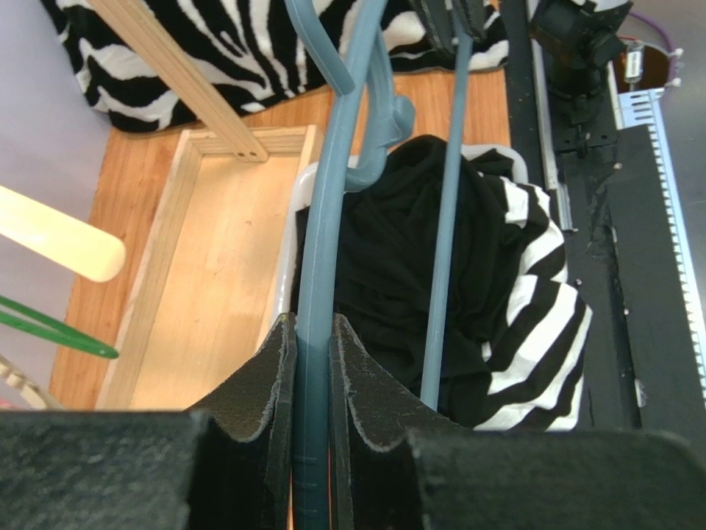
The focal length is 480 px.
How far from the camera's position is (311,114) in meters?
0.749

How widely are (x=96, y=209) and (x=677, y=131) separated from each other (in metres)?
0.866

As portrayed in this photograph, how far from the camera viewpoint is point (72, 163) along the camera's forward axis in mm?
787

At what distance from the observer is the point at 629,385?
504mm

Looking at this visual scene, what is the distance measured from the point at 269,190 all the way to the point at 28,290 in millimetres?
403

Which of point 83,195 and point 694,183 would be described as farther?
point 83,195

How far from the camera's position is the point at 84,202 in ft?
2.659

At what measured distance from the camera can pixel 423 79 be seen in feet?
2.331

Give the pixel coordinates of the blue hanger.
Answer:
(322, 243)

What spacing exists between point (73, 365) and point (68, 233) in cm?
58.7

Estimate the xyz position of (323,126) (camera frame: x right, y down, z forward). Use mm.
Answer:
(-47, -213, 735)

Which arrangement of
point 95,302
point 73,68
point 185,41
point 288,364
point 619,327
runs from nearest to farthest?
point 288,364
point 619,327
point 185,41
point 95,302
point 73,68

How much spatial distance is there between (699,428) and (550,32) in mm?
424

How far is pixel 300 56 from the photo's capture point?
69.6cm

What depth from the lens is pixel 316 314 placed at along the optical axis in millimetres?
126

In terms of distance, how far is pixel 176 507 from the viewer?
0.033 m

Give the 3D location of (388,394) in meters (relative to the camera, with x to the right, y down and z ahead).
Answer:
(0.006, 0.024, 0.087)

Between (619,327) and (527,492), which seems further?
(619,327)
